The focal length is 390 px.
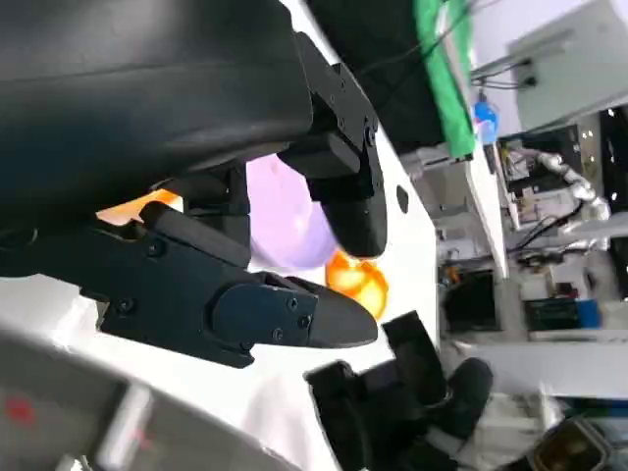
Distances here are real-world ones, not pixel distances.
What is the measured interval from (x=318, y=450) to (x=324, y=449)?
1.0cm

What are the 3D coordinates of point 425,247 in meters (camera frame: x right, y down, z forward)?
(0.225, 0.023, 0.823)

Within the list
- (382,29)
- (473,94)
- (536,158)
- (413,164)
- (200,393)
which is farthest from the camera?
(536,158)

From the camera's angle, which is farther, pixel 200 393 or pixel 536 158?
pixel 536 158

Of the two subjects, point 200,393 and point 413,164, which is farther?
point 413,164

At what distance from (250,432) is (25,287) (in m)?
0.195

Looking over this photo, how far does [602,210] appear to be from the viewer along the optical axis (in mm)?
1881

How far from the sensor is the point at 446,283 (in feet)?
8.185

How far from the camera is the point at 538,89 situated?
129.0 cm

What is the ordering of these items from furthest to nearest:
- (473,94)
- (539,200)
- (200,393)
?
(539,200) → (473,94) → (200,393)

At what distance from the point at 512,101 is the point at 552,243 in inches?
38.99

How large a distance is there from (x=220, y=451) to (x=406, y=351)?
15.3 cm

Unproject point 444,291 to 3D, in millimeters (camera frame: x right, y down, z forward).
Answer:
(802, 355, 2486)

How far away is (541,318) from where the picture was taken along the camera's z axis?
412.2cm

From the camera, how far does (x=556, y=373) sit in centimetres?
233.2

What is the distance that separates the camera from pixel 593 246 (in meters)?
2.095

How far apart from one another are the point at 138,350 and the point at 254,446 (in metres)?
0.131

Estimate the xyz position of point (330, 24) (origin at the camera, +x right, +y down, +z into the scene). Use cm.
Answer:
(2.4, -46.4, 83.3)

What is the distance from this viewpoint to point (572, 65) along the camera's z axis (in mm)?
1255

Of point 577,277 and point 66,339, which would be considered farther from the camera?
point 577,277

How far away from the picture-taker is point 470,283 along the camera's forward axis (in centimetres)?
241.0

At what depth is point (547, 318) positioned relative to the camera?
409.7cm

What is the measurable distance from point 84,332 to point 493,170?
1582mm
